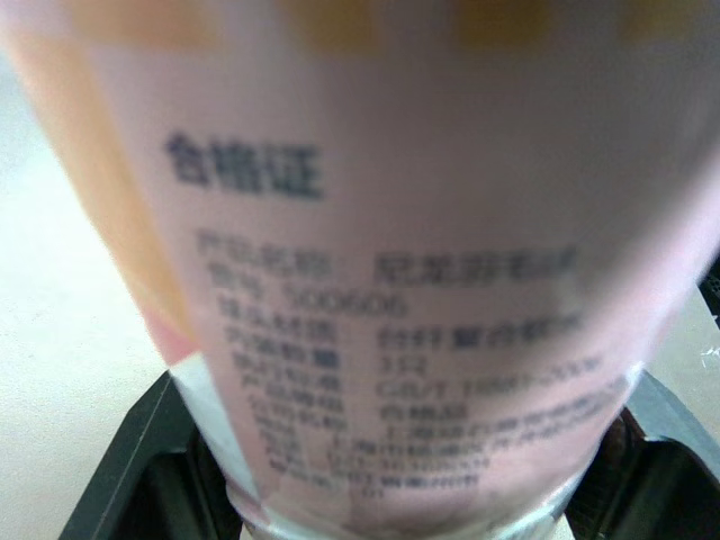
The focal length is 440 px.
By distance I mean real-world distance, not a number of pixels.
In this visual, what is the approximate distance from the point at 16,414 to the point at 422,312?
0.10 meters

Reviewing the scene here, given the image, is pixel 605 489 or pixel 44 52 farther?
pixel 605 489

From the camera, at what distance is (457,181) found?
40mm

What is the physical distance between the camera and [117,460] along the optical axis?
59 mm

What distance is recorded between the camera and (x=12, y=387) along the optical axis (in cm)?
10.1

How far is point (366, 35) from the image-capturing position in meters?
0.04

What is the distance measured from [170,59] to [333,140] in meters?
0.02

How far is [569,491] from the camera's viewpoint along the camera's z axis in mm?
65

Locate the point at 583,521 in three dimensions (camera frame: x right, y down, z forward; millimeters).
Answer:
(34, 39, 68)

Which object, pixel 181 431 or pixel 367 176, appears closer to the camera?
pixel 367 176

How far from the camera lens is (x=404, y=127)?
0.126 feet

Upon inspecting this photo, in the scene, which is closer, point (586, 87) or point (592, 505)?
point (586, 87)

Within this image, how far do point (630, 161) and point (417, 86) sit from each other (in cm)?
2.1

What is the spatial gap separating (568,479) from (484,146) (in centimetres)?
5.1

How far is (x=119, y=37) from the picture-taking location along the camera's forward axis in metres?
0.04

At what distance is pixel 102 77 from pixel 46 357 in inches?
3.63

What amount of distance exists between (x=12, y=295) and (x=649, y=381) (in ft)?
0.46

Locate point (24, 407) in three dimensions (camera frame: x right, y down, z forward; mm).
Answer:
(-77, 31, 99)

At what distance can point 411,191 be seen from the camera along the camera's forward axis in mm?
40

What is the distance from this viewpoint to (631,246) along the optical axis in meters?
0.05

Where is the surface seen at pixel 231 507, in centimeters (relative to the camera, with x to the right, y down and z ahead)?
(-2.0, 3.7, 6.8)
